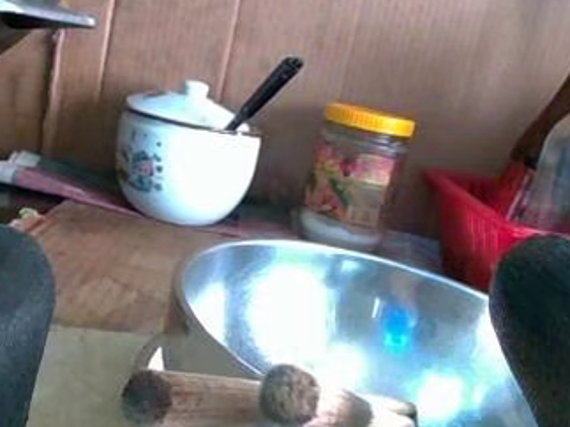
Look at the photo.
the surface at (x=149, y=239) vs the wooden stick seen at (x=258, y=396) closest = wooden stick seen at (x=258, y=396)
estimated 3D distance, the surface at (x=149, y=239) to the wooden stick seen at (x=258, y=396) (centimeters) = 34.4
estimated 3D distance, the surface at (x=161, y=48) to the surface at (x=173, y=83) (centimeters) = 3.3
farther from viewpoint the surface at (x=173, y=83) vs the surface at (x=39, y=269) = surface at (x=173, y=83)
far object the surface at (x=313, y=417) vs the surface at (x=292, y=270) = surface at (x=292, y=270)
